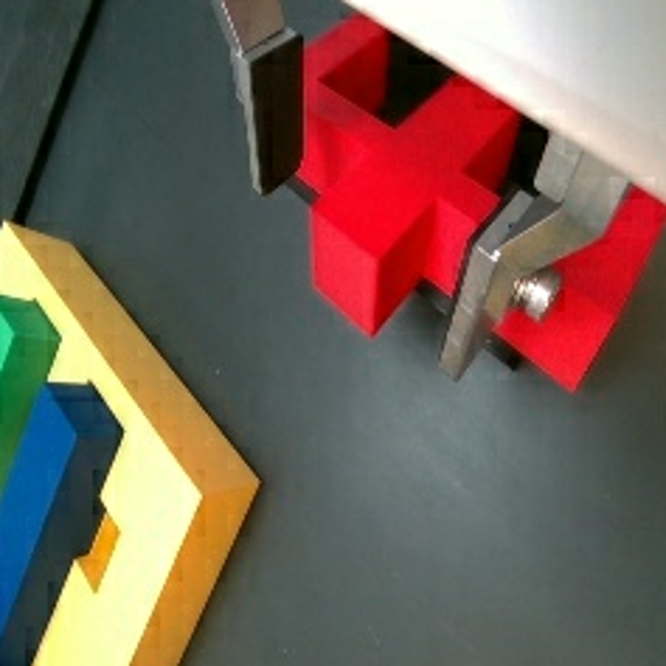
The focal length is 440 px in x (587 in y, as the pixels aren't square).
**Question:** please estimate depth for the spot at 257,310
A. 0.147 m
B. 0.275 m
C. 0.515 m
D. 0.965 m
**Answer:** B. 0.275 m

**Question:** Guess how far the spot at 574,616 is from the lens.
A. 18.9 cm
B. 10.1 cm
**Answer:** A. 18.9 cm

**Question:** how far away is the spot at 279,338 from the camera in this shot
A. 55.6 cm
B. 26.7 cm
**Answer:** B. 26.7 cm

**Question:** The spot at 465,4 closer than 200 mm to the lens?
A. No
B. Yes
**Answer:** B. Yes

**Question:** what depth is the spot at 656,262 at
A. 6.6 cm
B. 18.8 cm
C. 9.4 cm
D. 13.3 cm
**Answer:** B. 18.8 cm

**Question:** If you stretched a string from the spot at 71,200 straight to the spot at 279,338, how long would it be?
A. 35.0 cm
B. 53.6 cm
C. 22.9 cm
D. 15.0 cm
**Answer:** C. 22.9 cm

